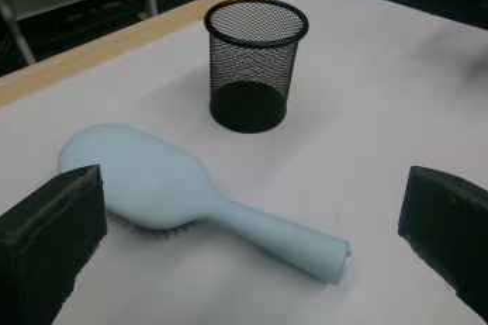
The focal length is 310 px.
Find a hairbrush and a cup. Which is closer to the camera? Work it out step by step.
Hairbrush: at (162, 194), depth ~ 21.5 cm
Cup: at (256, 26), depth ~ 30.5 cm
Depths: 21.5 < 30.5
Answer: hairbrush
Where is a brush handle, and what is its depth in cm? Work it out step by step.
Location: (317, 251)
Edges: (212, 212), (347, 265)
Size in pixels = sqrt((347 - 212)**2 + (265 - 212)**2) = 145 px
Physical size ~ 9.7 cm
Distance from the camera = focal length * physical size / size in pixels = 310 * 9.7 / 145 = 20.7 cm
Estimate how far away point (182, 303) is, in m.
0.205
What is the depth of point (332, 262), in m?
0.198
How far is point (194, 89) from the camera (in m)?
0.357
